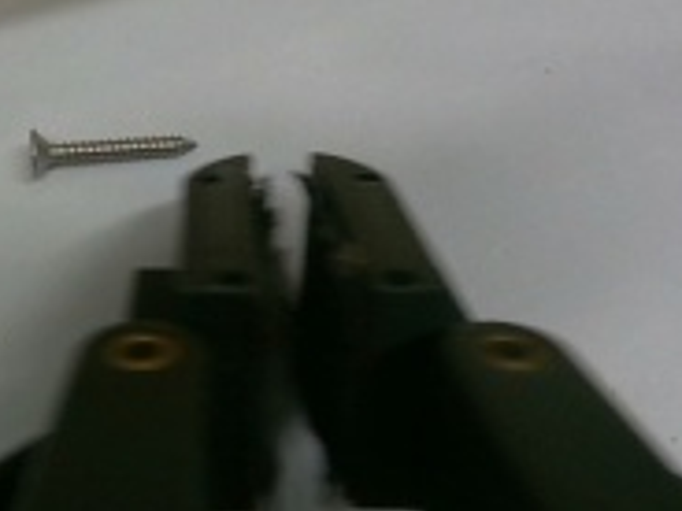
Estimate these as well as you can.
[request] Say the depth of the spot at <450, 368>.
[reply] 7.2 centimeters.
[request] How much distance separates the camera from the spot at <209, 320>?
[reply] The camera is 7.6 centimeters from the spot at <209, 320>.
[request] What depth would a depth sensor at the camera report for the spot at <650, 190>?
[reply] 13.1 centimeters, roughly.
